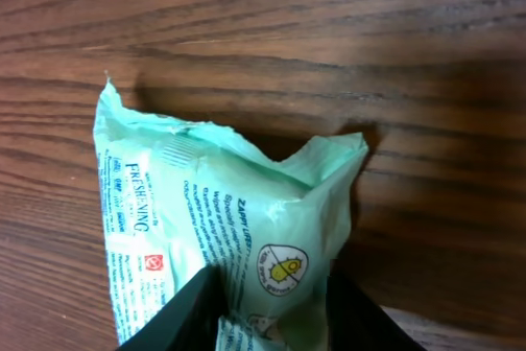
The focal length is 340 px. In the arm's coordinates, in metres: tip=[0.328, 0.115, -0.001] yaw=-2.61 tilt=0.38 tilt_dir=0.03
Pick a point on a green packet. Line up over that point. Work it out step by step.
Green packet: at (207, 215)
Where the gripper would land: (276, 286)
Offset right in the image ≈ -0.016 m
Offset up in the image ≈ 0.021 m
Image right, in the arm's axes = (cos(yaw), sin(yaw)) = (cos(-2.61), sin(-2.61)) = (-0.862, -0.507)
Image up, in the arm's axes = (-sin(yaw), cos(yaw)) = (0.507, -0.862)
Move = offset right × image right + offset up × image up = -0.016 × (-0.862, -0.507) + 0.021 × (0.507, -0.862) = (0.024, -0.010) m
Target = tip + move = (0.328, 0.115) + (0.024, -0.010) = (0.352, 0.105) m
Length of the move = √(0.024² + (-0.010)²) = 0.026 m
Lined up before the move (within 0.02 m)? 0.026 ≥ 0.02, so no
